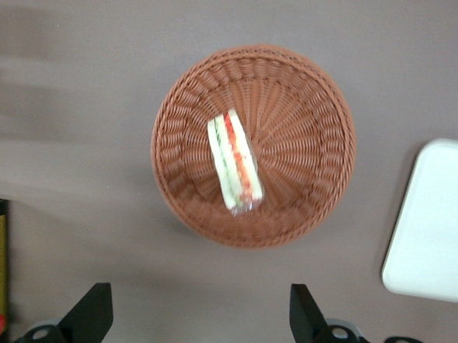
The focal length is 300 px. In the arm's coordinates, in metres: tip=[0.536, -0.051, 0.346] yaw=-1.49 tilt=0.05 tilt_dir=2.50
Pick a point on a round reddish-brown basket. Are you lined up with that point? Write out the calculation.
Round reddish-brown basket: at (302, 117)
Where the gripper would land: (221, 196)
Offset right in the picture ≈ 0.121 m
Offset up in the picture ≈ 0.099 m
Picture right, in the arm's axes = (cos(yaw), sin(yaw)) = (cos(-1.49), sin(-1.49)) = (0.081, -0.997)
Picture up, in the arm's axes = (-sin(yaw), cos(yaw)) = (0.997, 0.081)
Move = offset right * picture right + offset up * picture up = 0.121 * (0.081, -0.997) + 0.099 * (0.997, 0.081) = (0.109, -0.113) m
New position = tip + move = (0.536, -0.051) + (0.109, -0.113) = (0.645, -0.164) m
Distance to move = sqrt(0.109^2 + (-0.113)^2) = 0.157 m
Lined up (within 0.02 m)? 0.157 >= 0.02, so no
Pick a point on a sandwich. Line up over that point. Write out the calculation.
Sandwich: at (234, 162)
Where the gripper would land: (221, 196)
Offset right in the picture ≈ 0.017 m
Offset up in the picture ≈ 0.040 m
Picture right, in the arm's axes = (cos(yaw), sin(yaw)) = (cos(-1.49), sin(-1.49)) = (0.081, -0.997)
Picture up, in the arm's axes = (-sin(yaw), cos(yaw)) = (0.997, 0.081)
Move = offset right * picture right + offset up * picture up = 0.017 * (0.081, -0.997) + 0.040 * (0.997, 0.081) = (0.041, -0.014) m
New position = tip + move = (0.536, -0.051) + (0.041, -0.014) = (0.577, -0.065) m
Distance to move = sqrt(0.041^2 + (-0.014)^2) = 0.043 m
Lined up before the move (within 0.02 m)? 0.043 >= 0.02, so no
